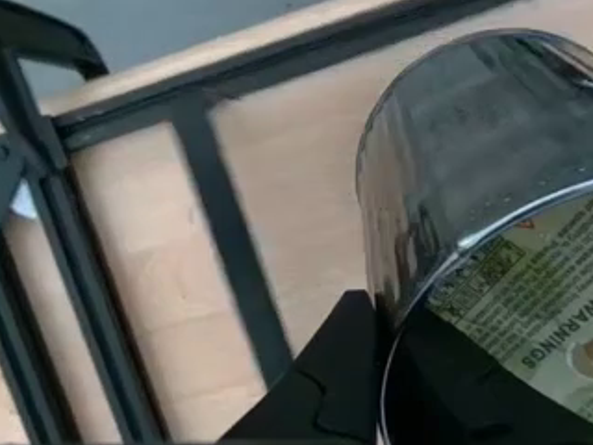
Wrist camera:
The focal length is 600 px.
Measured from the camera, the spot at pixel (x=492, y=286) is 11 centimetres away.
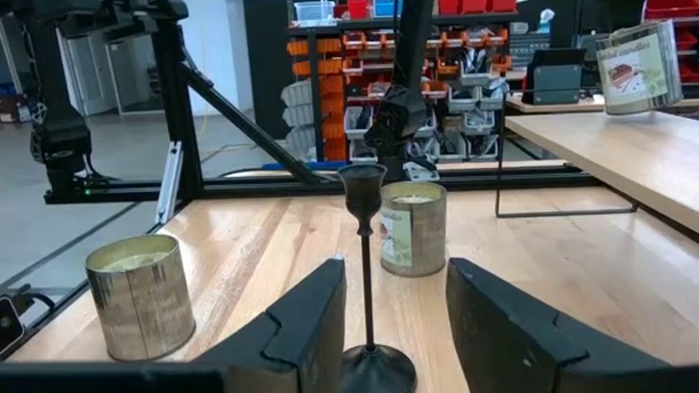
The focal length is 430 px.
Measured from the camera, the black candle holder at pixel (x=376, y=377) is 32 centimetres away.
